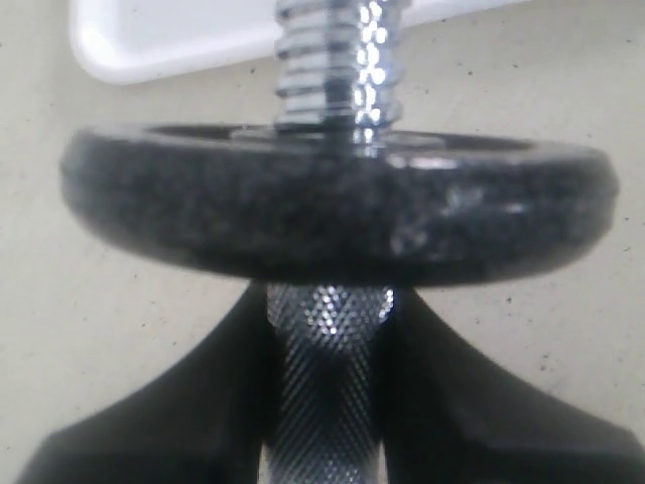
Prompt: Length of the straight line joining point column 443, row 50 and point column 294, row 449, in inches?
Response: 6.4 in

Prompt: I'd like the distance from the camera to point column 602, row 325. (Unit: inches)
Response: 6.6 in

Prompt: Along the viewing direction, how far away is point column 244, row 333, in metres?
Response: 0.092 m

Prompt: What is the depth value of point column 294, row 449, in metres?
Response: 0.095 m

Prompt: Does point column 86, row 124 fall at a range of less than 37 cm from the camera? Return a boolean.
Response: true

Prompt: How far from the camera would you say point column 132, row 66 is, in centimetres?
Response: 23.4 cm

